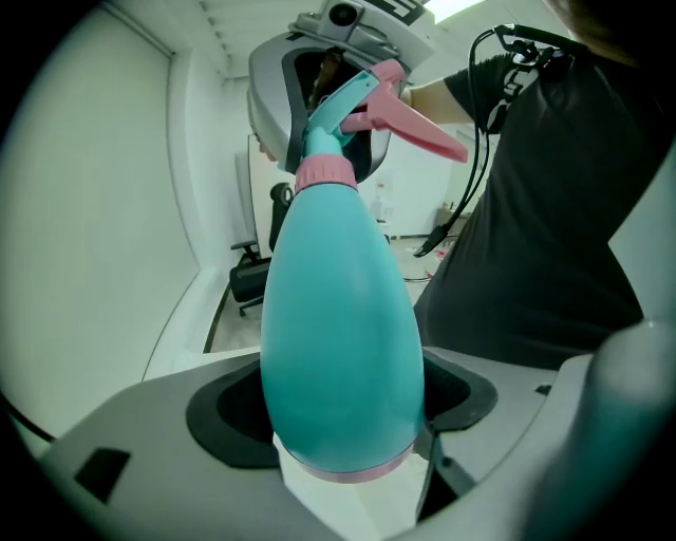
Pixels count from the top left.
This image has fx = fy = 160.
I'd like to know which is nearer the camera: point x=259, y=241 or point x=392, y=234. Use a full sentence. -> Depth-wise, of point x=259, y=241 and point x=392, y=234, the nearer is point x=259, y=241.
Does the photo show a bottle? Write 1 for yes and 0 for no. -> 1
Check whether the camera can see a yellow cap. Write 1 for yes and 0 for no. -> 0
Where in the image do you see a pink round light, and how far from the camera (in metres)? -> I don't see a pink round light.
